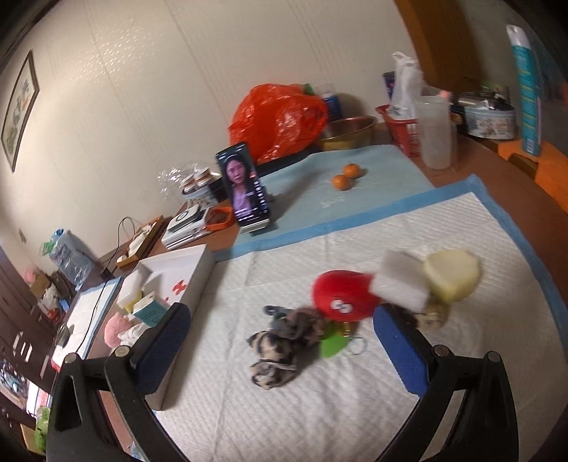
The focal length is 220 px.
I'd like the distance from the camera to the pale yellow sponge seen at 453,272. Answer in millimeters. 170 millimeters
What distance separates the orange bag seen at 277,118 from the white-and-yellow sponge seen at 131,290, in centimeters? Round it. 53 centimeters
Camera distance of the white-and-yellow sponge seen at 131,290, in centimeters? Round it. 36 centimeters
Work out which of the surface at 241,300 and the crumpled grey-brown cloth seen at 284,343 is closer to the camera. the crumpled grey-brown cloth seen at 284,343
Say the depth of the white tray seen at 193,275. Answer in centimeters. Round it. 33 centimeters
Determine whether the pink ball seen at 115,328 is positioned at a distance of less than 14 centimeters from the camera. nope
